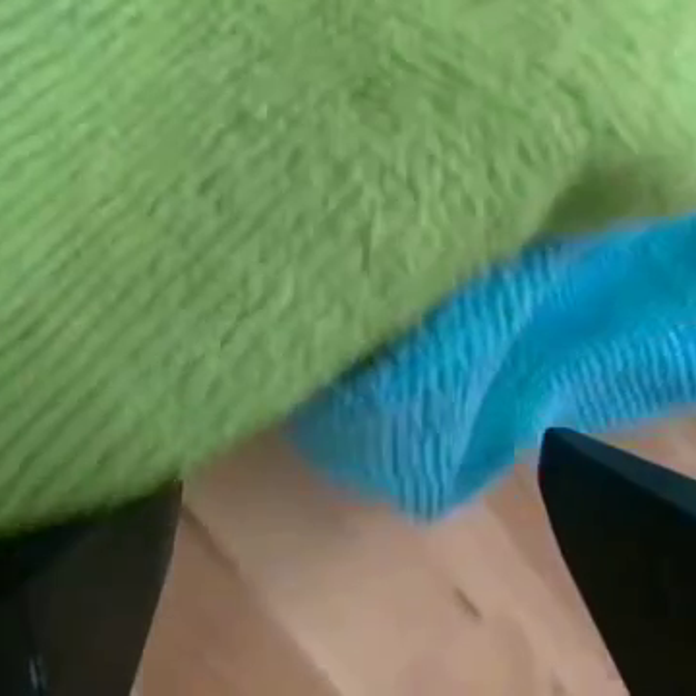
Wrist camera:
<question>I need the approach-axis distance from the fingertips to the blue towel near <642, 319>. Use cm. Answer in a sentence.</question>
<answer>I'd say 3.2 centimetres.</answer>
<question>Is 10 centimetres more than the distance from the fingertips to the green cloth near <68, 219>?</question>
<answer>Yes</answer>
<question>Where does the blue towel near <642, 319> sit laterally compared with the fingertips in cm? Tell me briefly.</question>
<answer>Should be 6.1 centimetres to the right.</answer>
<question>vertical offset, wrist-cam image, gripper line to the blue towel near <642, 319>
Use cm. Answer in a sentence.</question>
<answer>Move 1.5 centimetres up.</answer>
